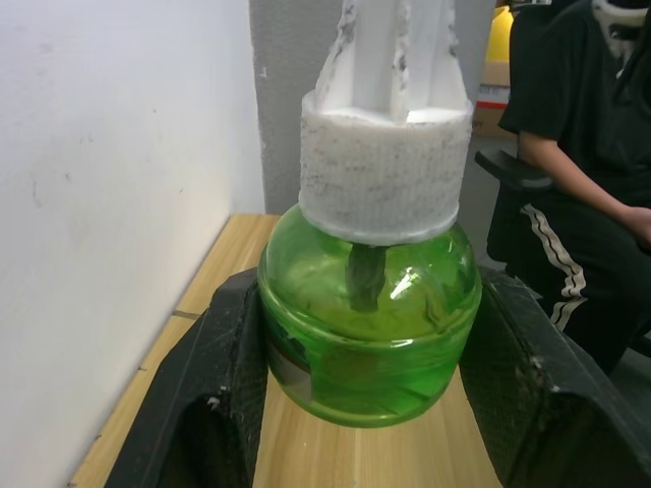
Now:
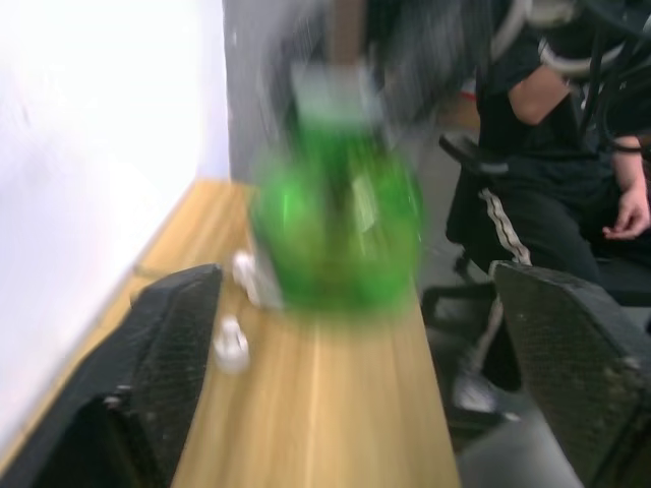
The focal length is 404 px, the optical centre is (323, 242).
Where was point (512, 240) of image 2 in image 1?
[562, 257]
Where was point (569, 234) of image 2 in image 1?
[624, 248]
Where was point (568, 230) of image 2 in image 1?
[623, 244]
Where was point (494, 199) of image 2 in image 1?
[538, 214]
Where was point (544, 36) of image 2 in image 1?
moved
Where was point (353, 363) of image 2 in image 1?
hidden
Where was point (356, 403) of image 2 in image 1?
[403, 451]
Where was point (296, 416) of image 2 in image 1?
[340, 467]
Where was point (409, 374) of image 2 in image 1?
[458, 418]
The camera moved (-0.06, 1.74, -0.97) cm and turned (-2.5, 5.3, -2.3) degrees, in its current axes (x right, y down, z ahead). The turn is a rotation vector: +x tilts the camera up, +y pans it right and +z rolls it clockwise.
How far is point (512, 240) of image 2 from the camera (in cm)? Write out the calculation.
Same point in image 1: (562, 257)
Lens distortion: small
Without the rotation = (562, 257) rotated by (2.5, -5.3, 2.3) degrees = (513, 247)
Disparity in y = 247 - 240 = 7 px, too small to triangulate
Depth ≈ 86.8 cm
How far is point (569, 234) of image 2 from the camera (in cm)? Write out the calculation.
Same point in image 1: (624, 248)
Lens distortion: too large to triangulate
Depth ≈ 83.8 cm
